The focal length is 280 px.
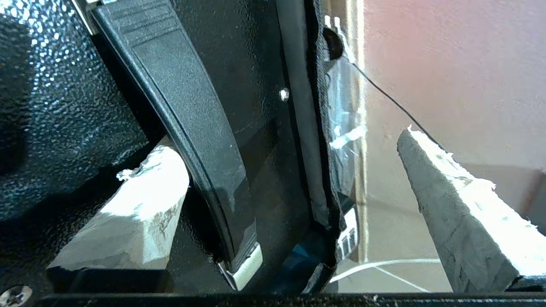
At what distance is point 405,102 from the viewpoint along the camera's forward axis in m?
0.437

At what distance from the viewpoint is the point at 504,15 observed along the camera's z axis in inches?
11.99

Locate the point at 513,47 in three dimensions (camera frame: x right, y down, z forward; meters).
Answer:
(0.275, -0.124, 0.314)

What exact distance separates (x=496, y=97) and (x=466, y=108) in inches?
1.46

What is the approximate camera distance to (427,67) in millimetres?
388

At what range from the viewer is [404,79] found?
418mm

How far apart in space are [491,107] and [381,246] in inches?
17.07

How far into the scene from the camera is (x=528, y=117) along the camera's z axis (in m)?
0.339

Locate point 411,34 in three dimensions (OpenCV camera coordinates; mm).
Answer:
(189, -166, 377)

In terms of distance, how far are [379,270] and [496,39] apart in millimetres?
583

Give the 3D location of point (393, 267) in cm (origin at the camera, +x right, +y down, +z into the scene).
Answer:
(29.9, 28.5, 68.8)

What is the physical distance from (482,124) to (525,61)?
3.67 inches

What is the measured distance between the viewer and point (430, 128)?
1.416 feet

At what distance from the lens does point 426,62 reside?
38.4cm

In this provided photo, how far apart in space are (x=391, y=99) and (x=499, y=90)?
5.53 inches

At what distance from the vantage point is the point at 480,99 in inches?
14.33

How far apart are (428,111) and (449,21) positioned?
0.128 meters

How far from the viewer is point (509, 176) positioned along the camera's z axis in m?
0.390
